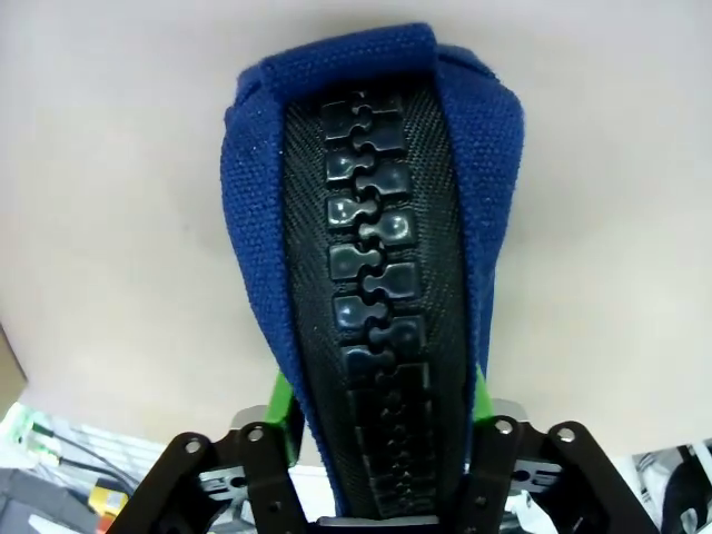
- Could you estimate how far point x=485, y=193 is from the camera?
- 7 centimetres
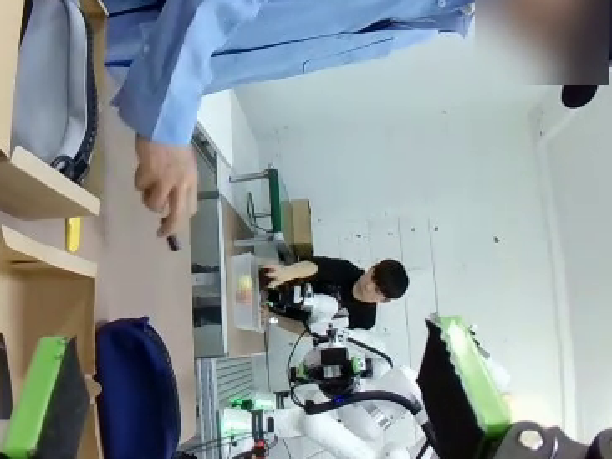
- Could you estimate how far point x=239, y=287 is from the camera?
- 225 centimetres
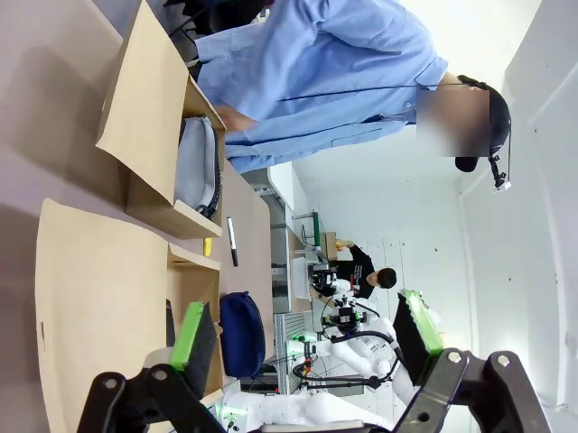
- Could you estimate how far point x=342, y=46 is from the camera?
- 66 centimetres
